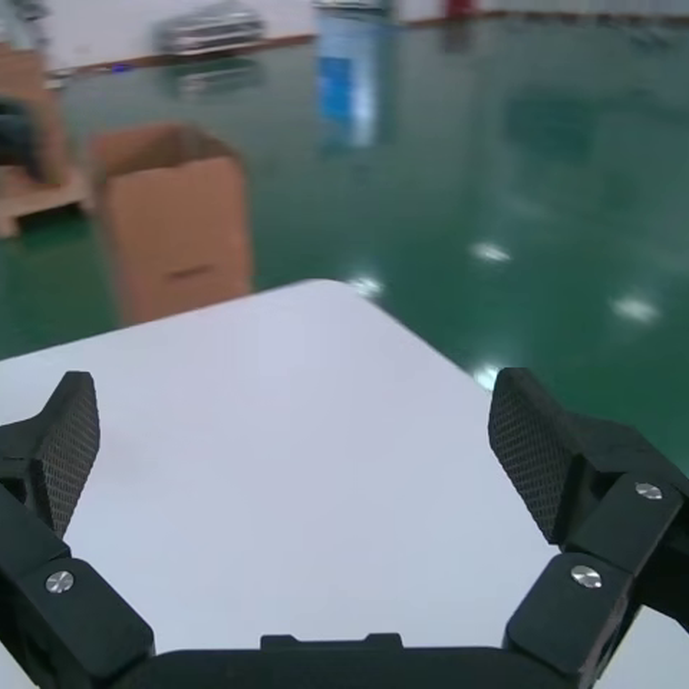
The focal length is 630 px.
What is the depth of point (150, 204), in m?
1.199
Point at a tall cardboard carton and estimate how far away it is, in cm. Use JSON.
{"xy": [174, 216], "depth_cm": 122.4}
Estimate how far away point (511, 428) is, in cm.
13.9
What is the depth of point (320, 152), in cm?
375.3
